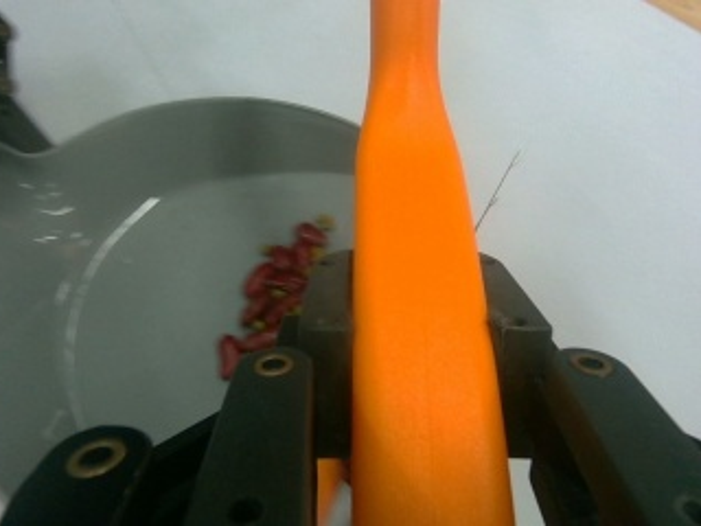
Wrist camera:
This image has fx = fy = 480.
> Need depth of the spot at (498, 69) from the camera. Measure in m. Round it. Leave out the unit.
0.27
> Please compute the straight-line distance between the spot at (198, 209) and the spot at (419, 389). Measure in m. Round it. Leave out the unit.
0.17
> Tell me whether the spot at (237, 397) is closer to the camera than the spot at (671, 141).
yep
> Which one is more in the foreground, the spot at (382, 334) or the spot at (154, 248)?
spot at (382, 334)
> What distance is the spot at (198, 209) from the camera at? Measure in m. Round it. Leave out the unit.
0.22
